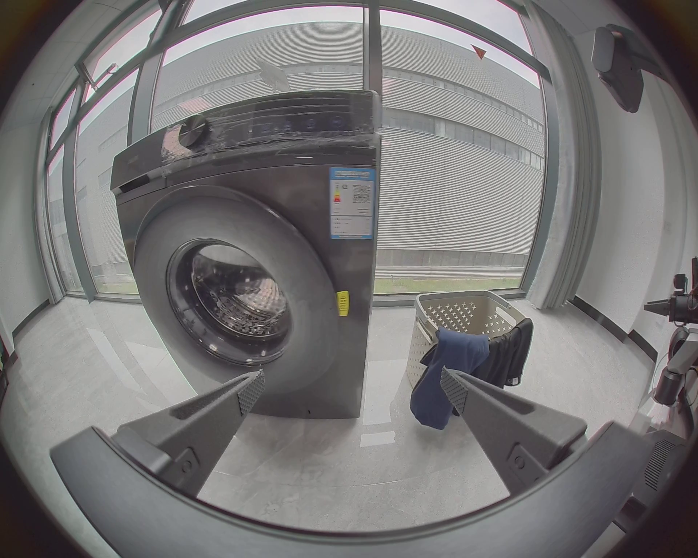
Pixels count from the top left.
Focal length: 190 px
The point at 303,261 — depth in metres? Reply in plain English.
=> 0.272 metres, roughly.
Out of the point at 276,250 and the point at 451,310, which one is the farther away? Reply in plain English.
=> It would be the point at 451,310.
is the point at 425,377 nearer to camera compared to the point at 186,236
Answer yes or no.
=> No
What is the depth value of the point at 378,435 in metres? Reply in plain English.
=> The camera is 0.499 metres from the point at 378,435.
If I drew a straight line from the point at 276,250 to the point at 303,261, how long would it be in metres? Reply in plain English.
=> The distance is about 0.045 metres.
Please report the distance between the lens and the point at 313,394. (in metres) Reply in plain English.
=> Estimated at 0.472 metres.
